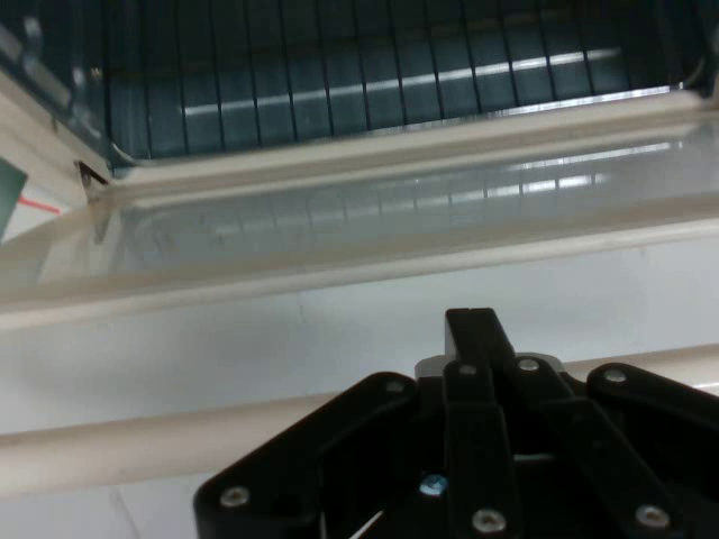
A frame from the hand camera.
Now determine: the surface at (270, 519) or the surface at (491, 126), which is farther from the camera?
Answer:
surface at (491, 126)
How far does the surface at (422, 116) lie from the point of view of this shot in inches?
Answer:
17.6
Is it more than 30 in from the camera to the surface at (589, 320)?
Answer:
No.
